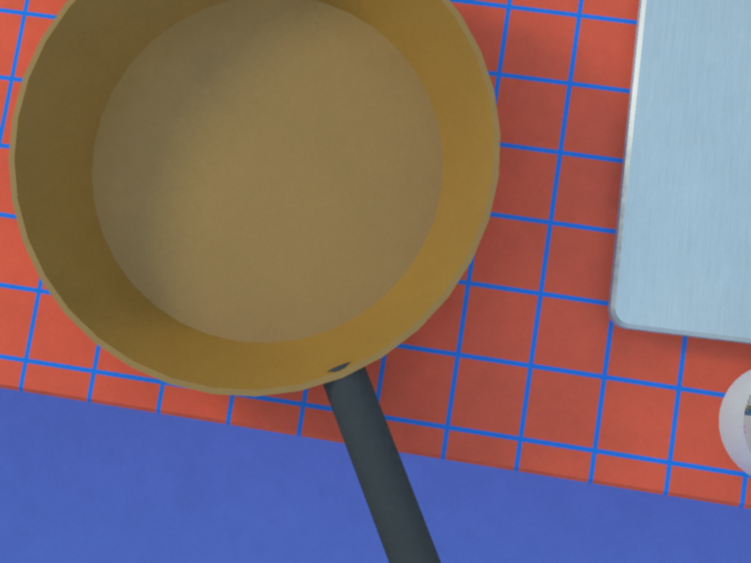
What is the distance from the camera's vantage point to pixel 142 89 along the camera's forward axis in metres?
0.521

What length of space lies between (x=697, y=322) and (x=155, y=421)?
77.7 cm

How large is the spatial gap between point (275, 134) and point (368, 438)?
17.1 centimetres

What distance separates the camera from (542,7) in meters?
0.516

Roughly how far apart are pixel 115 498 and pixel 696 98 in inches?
33.33

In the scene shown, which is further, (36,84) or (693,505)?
(693,505)

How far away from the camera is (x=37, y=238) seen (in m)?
0.478

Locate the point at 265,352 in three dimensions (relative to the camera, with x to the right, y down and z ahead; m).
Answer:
(-0.056, 0.036, 0.493)

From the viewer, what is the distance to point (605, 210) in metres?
0.502

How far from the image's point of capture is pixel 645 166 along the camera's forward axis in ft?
1.608

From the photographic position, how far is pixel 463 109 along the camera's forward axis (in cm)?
48.7

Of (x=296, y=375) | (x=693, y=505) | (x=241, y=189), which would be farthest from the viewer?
(x=693, y=505)

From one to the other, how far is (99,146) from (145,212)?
0.145 ft

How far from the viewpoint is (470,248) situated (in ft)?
1.508

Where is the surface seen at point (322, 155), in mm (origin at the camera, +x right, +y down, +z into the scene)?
(-28, -66, 511)

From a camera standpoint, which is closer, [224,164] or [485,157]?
[485,157]

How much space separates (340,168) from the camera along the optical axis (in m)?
0.510
